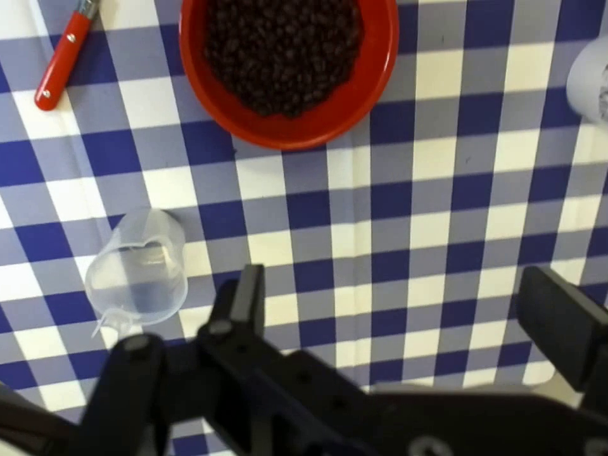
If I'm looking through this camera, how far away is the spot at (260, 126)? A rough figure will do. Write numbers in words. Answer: thirty-nine centimetres
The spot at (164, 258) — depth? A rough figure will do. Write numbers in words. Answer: forty-eight centimetres
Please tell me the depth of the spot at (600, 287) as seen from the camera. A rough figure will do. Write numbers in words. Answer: sixty centimetres
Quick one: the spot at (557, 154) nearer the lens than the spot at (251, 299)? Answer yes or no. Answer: no
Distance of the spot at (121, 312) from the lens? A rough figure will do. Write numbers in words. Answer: forty-nine centimetres
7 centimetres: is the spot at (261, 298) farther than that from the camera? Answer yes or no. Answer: yes
